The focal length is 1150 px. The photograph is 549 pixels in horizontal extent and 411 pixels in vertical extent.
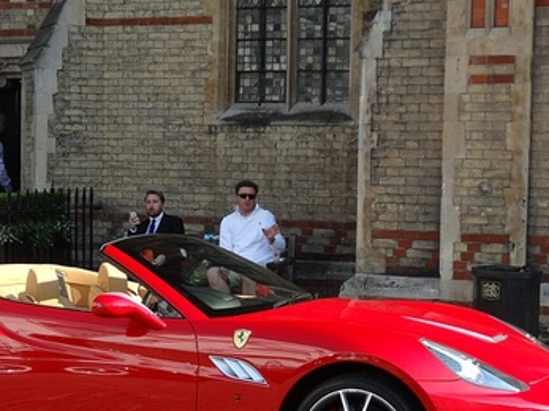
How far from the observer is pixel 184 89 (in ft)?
44.1

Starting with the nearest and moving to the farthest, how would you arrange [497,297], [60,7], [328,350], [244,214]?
[328,350], [497,297], [244,214], [60,7]

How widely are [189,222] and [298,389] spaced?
25.8 feet

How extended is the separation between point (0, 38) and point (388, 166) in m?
6.85

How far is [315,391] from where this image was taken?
5.54 m

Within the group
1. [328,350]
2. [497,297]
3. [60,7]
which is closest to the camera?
[328,350]

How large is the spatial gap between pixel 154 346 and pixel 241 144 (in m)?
7.49

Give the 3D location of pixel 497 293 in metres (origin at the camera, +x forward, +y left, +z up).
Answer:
(9.31, -1.80, -0.71)

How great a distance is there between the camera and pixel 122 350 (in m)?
5.90

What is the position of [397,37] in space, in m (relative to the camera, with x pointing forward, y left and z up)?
(10.74, -1.15, 1.57)

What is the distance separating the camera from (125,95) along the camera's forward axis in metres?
13.6

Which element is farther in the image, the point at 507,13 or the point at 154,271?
the point at 507,13

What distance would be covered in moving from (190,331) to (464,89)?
17.4ft

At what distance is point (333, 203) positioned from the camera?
42.1 ft

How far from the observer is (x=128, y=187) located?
13.6 metres

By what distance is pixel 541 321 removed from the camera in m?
10.1

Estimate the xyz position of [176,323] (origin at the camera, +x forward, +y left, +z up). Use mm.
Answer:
(5911, 503, -605)

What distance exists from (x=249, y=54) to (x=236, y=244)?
10.8 feet

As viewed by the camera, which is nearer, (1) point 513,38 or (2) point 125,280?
(2) point 125,280

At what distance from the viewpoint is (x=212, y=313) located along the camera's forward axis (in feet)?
19.6

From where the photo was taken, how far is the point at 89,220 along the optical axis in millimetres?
13517

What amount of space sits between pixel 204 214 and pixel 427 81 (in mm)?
3670

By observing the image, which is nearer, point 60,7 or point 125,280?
point 125,280
